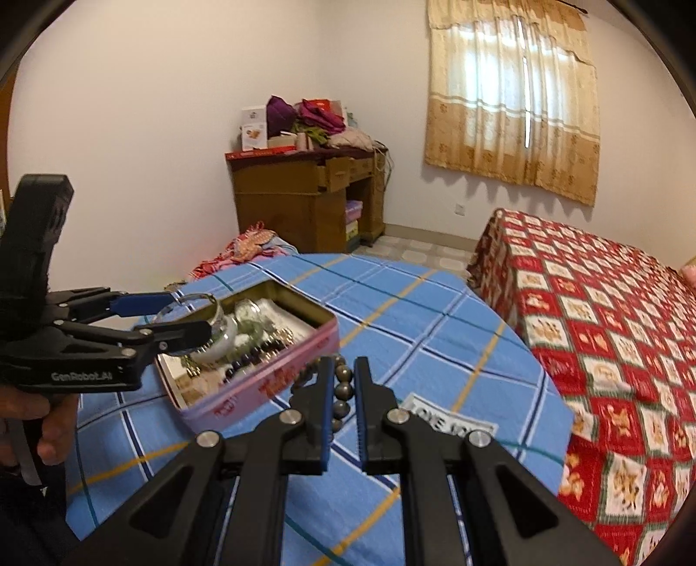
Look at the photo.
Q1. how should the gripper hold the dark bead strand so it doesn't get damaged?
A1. pinch gently, don't yank it

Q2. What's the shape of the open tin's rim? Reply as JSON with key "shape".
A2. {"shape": "rectangular"}

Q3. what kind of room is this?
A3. a bedroom

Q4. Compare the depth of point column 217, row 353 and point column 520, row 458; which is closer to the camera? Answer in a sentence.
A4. Of point column 217, row 353 and point column 520, row 458, the lower depth value goes to point column 520, row 458.

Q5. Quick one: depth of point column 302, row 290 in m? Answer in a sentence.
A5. The range from the camera to point column 302, row 290 is 0.427 m.

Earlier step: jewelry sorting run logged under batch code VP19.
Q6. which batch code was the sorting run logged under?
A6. The sorting run was logged under batch code VP19.

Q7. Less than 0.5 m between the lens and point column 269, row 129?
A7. No

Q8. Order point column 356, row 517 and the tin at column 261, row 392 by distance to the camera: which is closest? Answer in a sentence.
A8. Out of point column 356, row 517 and the tin at column 261, row 392, closest to the camera is point column 356, row 517.

